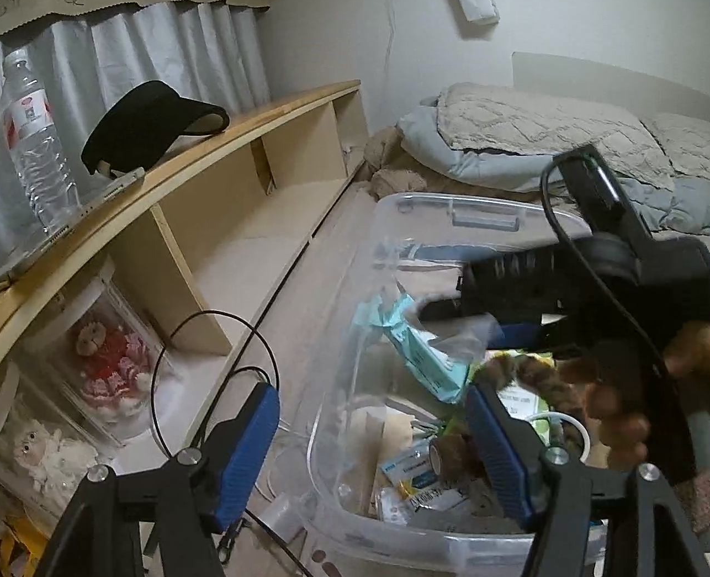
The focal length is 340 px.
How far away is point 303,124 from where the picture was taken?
35.59 inches

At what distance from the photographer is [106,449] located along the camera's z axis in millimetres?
338

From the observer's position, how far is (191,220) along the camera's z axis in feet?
2.330

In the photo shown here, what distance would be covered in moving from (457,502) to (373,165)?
87.3cm

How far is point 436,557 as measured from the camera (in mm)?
105

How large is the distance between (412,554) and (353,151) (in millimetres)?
1204

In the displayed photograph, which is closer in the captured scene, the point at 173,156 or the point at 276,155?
the point at 173,156

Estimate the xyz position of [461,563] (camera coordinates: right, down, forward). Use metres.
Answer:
(0.043, 0.114, 0.101)

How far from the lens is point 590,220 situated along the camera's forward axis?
13.5cm

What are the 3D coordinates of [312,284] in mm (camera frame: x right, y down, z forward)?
(-80, -8, 643)

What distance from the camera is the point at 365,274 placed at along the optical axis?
0.895 feet

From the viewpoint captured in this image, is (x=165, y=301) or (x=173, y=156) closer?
(x=173, y=156)

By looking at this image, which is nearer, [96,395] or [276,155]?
[96,395]

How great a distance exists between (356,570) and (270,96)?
1.433 m

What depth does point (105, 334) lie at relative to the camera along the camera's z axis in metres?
0.382

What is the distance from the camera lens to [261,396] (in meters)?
0.107

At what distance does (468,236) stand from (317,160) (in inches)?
27.27

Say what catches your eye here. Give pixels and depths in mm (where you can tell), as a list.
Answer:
- water bottle (37, 138)
- teal wipes pack (423, 359): 369 mm
- clear plastic bin (374, 536)
- bed (548, 125): 710 mm
- black visor (147, 127): 345 mm
